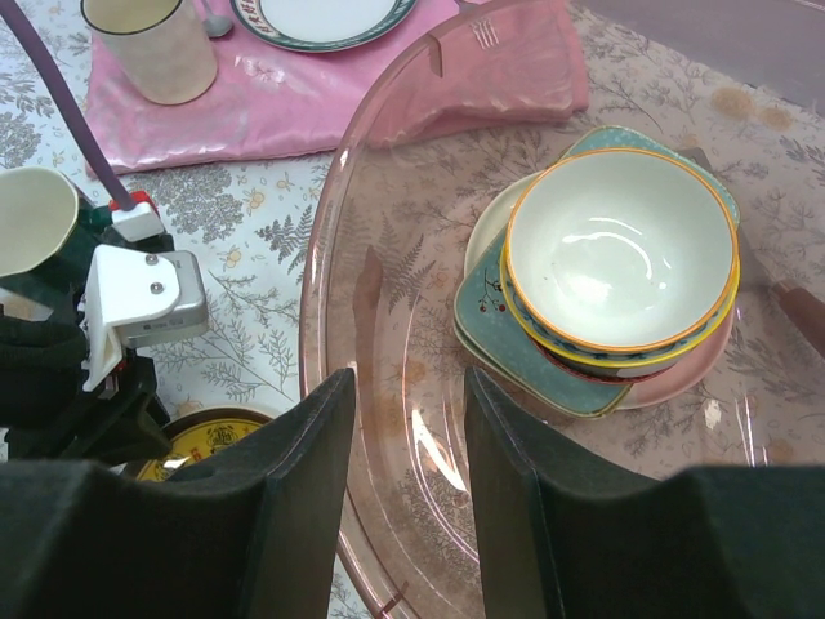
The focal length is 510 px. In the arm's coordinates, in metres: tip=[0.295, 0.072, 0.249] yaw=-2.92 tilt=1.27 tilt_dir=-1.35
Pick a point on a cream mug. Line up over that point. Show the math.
Cream mug: pixel (156, 38)
Where the gripper would land: (419, 469)
Gap right in the picture ~ -0.218 m
Gap up in the picture ~ 0.338 m
Picture right, in the arm's axes = (cos(yaw), sin(yaw)) = (cos(-2.92), sin(-2.92)) = (-0.976, -0.220)
Picture up, in the arm's axes = (-sin(yaw), cos(yaw)) = (0.220, -0.976)
Move = gap right * picture right + gap up * picture up = -0.218 * (-0.976, -0.220) + 0.338 * (0.220, -0.976) = (0.287, -0.282) m
Target = tip + move = (0.295, 0.072) + (0.287, -0.282) = (0.582, -0.210) m
Distance to move = sqrt(0.287**2 + (-0.282)**2) = 0.402 m
Lined up before moving (within 0.02 m)? 0.402 >= 0.02, so no
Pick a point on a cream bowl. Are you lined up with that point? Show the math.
Cream bowl: pixel (623, 250)
Where the gripper would land: (419, 469)
Gap right in the picture ~ 0.111 m
Gap up in the picture ~ 0.095 m
Picture right, in the arm's axes = (cos(yaw), sin(yaw)) = (cos(-2.92), sin(-2.92)) = (-0.976, -0.220)
Picture up, in the arm's axes = (-sin(yaw), cos(yaw)) = (0.220, -0.976)
Move = gap right * picture right + gap up * picture up = 0.111 * (-0.976, -0.220) + 0.095 * (0.220, -0.976) = (-0.087, -0.117) m
Target = tip + move = (0.295, 0.072) + (-0.087, -0.117) = (0.208, -0.045) m
Distance to move = sqrt((-0.087)**2 + (-0.117)**2) = 0.146 m
Lined up (within 0.02 m)? 0.146 >= 0.02, so no
